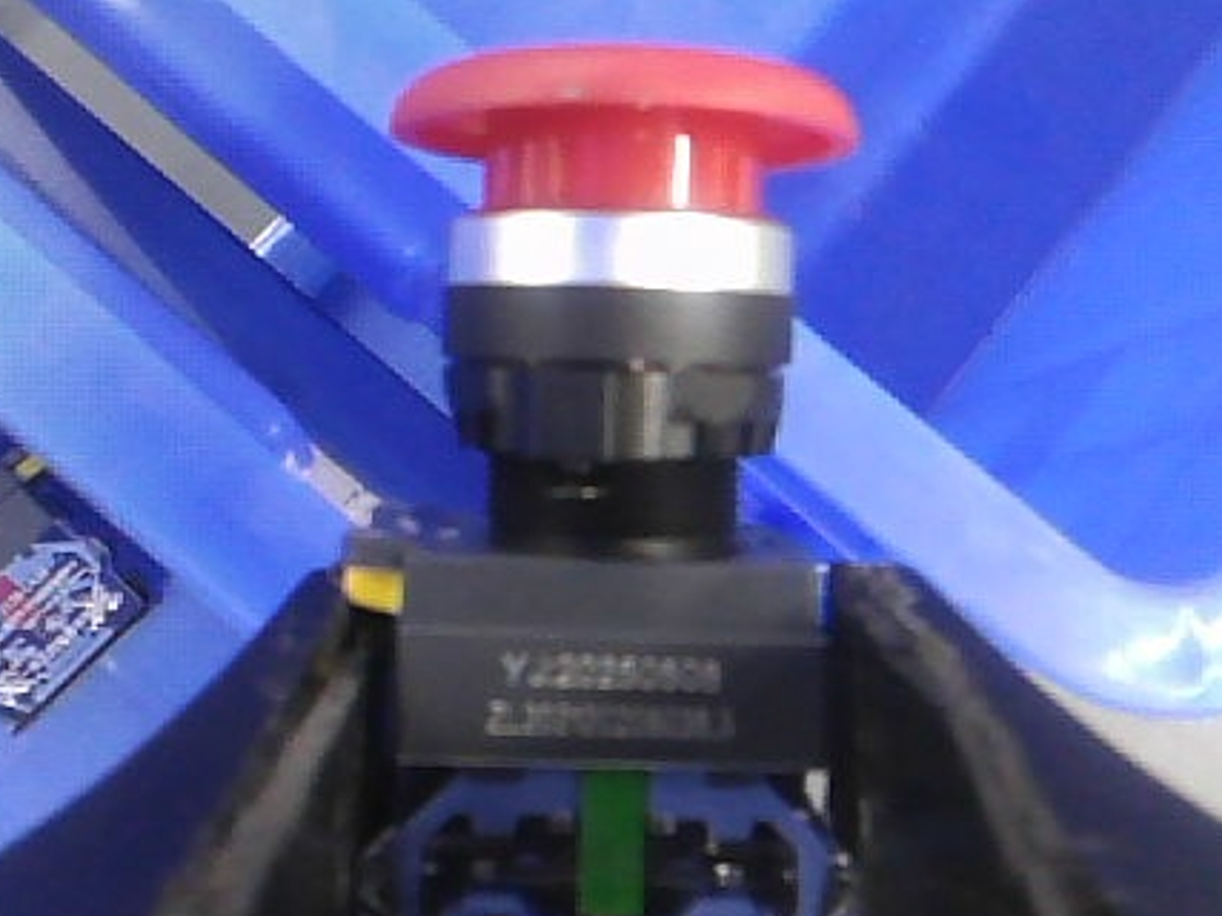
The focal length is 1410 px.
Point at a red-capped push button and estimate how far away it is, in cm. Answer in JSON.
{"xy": [570, 124], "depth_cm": 10.1}
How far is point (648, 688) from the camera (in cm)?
9.8
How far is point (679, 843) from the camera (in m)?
0.101
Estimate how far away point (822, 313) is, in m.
0.347
